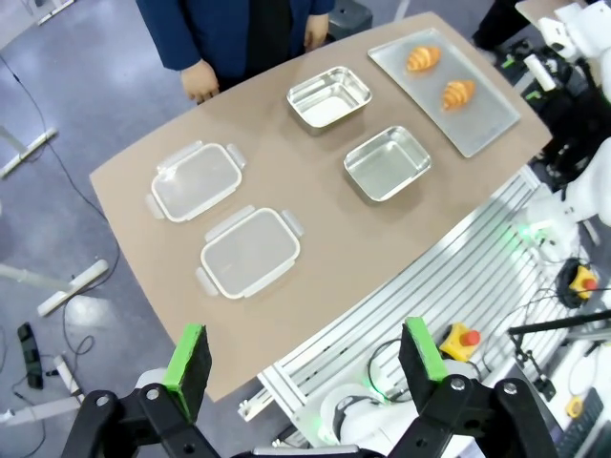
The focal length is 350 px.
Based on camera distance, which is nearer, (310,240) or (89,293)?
(310,240)

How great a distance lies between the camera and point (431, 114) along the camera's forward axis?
0.83 meters

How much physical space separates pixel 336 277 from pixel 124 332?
1.24m

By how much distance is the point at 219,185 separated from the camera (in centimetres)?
72.9

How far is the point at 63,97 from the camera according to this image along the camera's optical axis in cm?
176.1

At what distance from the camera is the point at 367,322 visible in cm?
81.2

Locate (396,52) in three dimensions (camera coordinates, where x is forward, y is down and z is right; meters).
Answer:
(0.899, -0.533, 0.268)

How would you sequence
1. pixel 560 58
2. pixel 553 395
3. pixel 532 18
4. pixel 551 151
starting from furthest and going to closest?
pixel 551 151 > pixel 532 18 > pixel 553 395 > pixel 560 58

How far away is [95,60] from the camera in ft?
6.10

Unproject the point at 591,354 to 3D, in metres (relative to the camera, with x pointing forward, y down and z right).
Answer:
(0.773, 0.379, 0.901)

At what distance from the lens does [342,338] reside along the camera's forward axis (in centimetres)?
80.0

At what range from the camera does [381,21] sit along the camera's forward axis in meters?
2.16

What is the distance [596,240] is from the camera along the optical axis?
5.957 feet

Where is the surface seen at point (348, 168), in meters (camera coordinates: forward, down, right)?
(0.762, -0.147, 0.098)

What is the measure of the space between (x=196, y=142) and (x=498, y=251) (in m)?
0.87

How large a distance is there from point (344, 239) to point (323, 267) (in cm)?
7.7

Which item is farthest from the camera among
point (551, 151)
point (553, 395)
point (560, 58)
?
point (551, 151)

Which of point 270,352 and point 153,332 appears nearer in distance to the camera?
point 270,352

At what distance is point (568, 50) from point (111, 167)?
40.69 inches

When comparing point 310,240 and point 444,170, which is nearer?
point 310,240

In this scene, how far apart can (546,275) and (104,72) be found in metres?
2.56

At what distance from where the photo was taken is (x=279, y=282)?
2.262 feet

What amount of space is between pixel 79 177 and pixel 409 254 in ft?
5.79
